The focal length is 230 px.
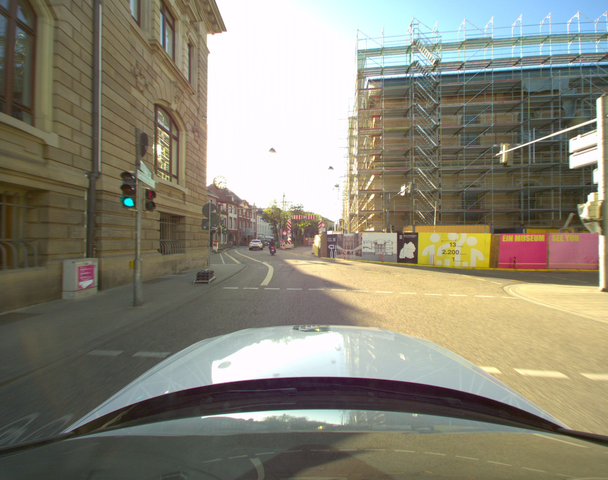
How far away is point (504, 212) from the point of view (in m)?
22.9

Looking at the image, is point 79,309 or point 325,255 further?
point 325,255

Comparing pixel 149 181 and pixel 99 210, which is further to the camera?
pixel 99 210

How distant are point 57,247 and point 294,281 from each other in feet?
21.5

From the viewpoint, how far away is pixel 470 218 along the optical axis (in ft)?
77.3

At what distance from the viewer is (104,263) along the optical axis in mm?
6684

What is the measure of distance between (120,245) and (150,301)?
287 centimetres

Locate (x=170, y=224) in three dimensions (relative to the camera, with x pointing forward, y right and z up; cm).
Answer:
(1102, -668, 68)

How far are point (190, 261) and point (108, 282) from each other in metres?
4.85

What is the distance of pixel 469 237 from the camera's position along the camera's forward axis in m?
13.3

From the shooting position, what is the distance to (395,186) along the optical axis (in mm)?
23912

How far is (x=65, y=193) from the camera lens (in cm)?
590

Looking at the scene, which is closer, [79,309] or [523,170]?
[79,309]

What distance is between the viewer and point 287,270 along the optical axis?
1177 cm

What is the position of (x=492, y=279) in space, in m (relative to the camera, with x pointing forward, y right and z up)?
(9.37, 7.59, -1.67)

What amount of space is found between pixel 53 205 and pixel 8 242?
3.73ft

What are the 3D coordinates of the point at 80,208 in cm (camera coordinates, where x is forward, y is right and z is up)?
(625, -626, 82)

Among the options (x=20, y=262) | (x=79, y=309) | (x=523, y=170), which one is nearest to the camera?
(x=79, y=309)

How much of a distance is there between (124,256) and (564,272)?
19.3 metres

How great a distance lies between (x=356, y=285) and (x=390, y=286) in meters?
1.15

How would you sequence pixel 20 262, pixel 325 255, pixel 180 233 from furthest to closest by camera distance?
pixel 325 255, pixel 180 233, pixel 20 262

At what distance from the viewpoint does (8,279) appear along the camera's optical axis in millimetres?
4687

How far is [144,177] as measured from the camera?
554 centimetres
